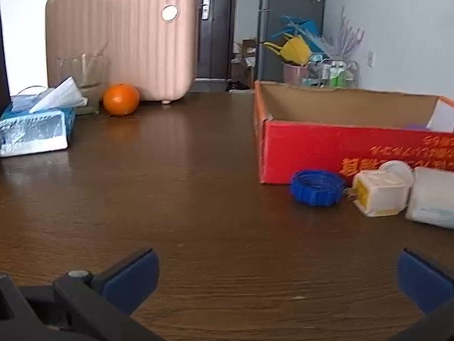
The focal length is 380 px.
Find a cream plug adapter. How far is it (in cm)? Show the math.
Position in the image: (381, 193)
Edges: (355, 194), (409, 191)
Size in pixels = √((409 − 355)² + (194 − 191)²) = 54 px
Physical size ≈ 5.4 cm
Distance = focal length × physical size / size in pixels = 380 × 5.4 / 54 = 38.0 cm
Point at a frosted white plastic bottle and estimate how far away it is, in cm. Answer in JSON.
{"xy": [452, 207], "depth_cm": 32.4}
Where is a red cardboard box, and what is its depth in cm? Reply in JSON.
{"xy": [381, 152], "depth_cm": 40.1}
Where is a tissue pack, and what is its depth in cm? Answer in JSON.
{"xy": [36, 129], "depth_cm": 42.3}
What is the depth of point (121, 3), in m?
0.60
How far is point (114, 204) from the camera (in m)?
0.34
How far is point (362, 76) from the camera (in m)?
2.26
